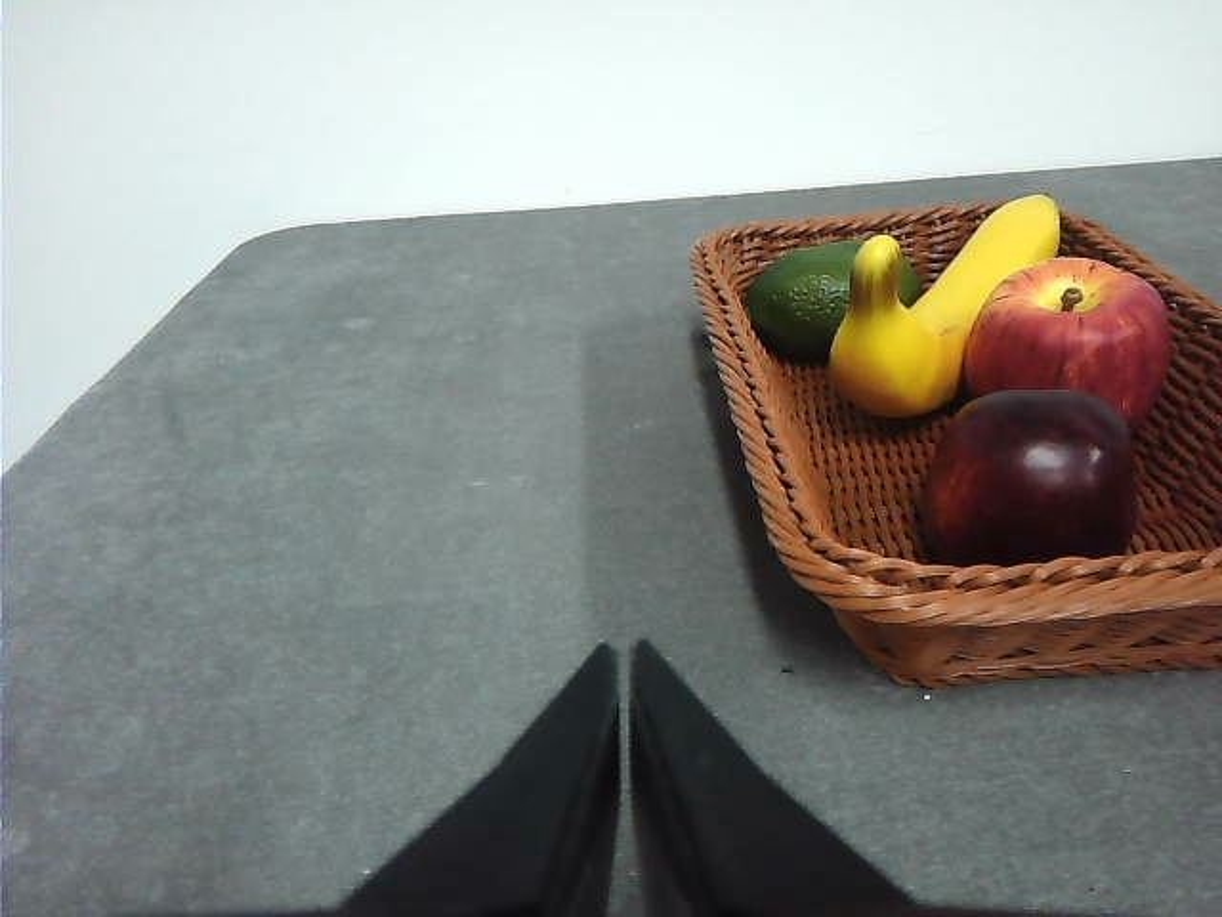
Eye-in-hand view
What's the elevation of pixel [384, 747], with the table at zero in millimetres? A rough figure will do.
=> 0 millimetres.
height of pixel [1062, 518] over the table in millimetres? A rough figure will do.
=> 51 millimetres.
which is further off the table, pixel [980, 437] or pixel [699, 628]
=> Pixel [980, 437].
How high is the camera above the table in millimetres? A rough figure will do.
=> 208 millimetres.
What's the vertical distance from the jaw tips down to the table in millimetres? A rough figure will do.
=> 117 millimetres.
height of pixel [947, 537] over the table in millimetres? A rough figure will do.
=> 28 millimetres.
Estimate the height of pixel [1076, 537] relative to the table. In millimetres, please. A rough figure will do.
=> 45 millimetres.
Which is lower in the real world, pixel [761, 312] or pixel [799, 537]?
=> Pixel [761, 312].
